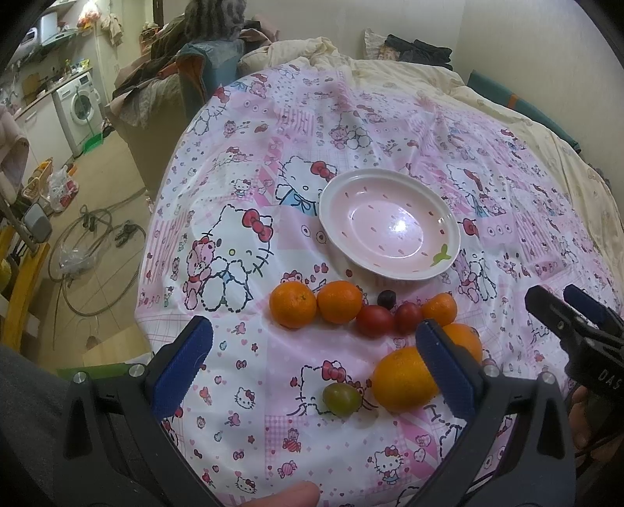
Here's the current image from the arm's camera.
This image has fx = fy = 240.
### distance from camera to the spot at [380, 400]?
17cm

### The smaller oranges at [293, 304] — depth?
21cm

### For this image, determine the depth of the green-red tomato at [342, 398].
17cm

### From the camera, how far is the spot at [130, 271]?
75cm

### which one closer to camera, the spot at [128, 183] or the large orange at [403, 380]?
the large orange at [403, 380]

### Does the spot at [301, 406] lie farther from the camera than the spot at [282, 140]? True or false?
false

